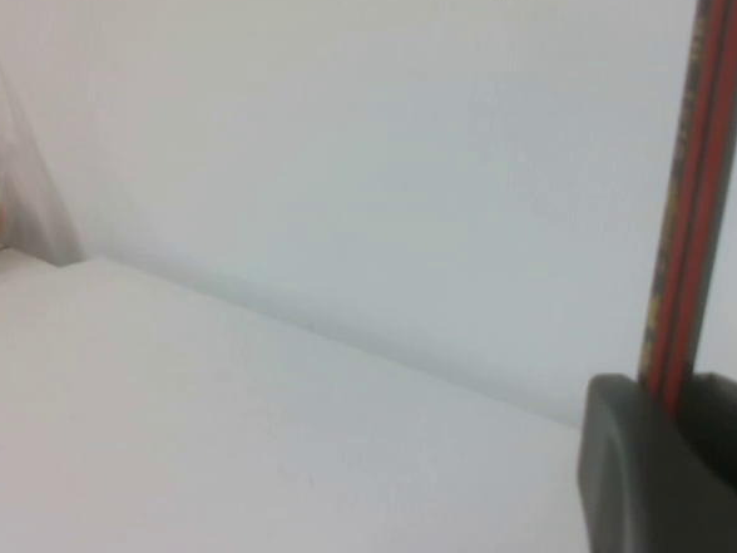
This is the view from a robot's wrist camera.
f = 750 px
Find the distance between pixel (226, 340) and the camera. I need it in cm. Digits only.
68.6

Please tell me whether pixel (557, 381) or pixel (425, 370) is farther from the camera.
pixel (425, 370)

Can you tell how far pixel (1, 208) is from the camera, in cm? Digits only.
99.9

Find out if pixel (356, 406) is farther than 30 centimetres from the camera
yes

How much extra distance from the camera does pixel (332, 331) have compared with pixel (365, 169), in cm? Digits only.
9.0

If you stretched a string from pixel (425, 370) straight to pixel (1, 208), how long would it be, in cm? Digits only.
67.3

